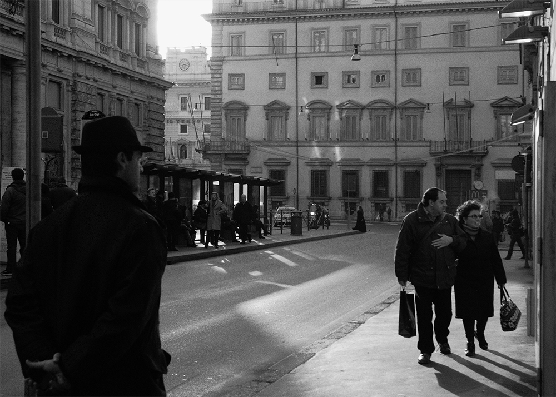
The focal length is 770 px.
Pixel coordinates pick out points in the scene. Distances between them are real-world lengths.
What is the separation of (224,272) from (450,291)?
1062cm

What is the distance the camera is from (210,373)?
297 inches

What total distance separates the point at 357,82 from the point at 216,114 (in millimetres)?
11409

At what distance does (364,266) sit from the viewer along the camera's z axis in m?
20.5

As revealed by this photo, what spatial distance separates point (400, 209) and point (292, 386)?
5194 cm

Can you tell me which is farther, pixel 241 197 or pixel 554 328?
pixel 241 197

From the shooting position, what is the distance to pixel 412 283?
25.9 feet

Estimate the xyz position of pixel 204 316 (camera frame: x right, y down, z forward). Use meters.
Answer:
(-1.05, 1.70, 11.09)

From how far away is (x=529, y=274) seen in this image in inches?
720

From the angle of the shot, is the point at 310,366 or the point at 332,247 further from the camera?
the point at 332,247

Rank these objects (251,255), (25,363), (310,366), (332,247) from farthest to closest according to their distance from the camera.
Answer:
(332,247)
(251,255)
(310,366)
(25,363)

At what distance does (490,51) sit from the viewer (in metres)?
56.6

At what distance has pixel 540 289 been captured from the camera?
5.26m

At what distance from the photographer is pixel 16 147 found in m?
29.4

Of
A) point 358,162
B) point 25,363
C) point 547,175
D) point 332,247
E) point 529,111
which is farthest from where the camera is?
point 358,162

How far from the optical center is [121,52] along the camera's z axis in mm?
38125

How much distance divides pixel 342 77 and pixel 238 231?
32667 mm

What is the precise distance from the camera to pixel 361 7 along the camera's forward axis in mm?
58656

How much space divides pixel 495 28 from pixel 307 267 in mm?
42575

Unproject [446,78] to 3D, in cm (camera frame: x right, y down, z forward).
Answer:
(1253, -892, 5731)

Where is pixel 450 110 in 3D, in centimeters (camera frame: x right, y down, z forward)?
(1276, -649, 5706)

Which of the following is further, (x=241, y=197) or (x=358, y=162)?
(x=358, y=162)

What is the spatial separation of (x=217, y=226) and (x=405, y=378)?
58.8 feet
